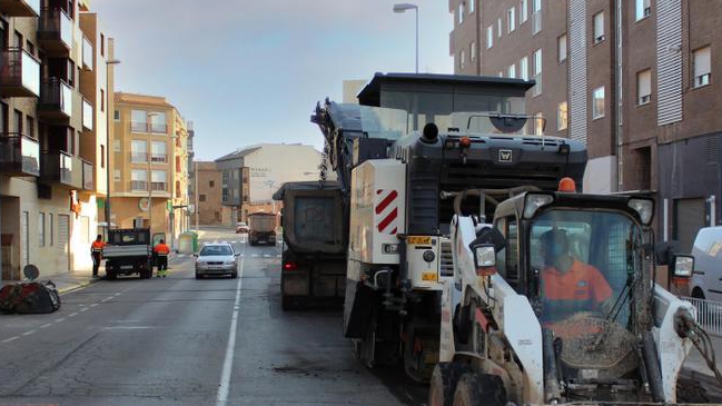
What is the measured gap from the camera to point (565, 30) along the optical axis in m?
38.8

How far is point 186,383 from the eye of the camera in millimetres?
11273

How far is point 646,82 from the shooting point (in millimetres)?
31341

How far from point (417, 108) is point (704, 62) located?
17284 mm

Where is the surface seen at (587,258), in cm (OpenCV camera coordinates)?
(161, 40, 627)

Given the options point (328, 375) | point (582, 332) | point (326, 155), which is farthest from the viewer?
point (326, 155)

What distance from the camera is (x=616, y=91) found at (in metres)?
33.6

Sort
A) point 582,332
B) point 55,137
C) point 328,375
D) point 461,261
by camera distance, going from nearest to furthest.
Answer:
point 582,332
point 461,261
point 328,375
point 55,137

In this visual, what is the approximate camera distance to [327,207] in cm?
1848

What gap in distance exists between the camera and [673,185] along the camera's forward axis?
29243 mm

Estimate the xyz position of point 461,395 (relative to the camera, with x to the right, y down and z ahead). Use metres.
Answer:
(0.72, 1.38, 6.26)

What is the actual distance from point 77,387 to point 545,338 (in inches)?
274

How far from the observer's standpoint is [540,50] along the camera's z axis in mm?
42413

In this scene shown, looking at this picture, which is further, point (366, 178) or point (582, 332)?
point (366, 178)

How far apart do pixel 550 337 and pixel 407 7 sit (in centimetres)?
3038

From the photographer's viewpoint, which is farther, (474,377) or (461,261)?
(461,261)

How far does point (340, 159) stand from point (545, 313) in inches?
364

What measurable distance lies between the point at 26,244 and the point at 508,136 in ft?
100

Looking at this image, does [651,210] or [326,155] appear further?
[326,155]

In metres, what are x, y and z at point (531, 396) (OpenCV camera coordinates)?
(1.10, 1.25, 5.64)

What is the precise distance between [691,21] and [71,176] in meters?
27.2

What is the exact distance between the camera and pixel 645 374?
594 centimetres

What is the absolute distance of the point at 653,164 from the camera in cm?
3030
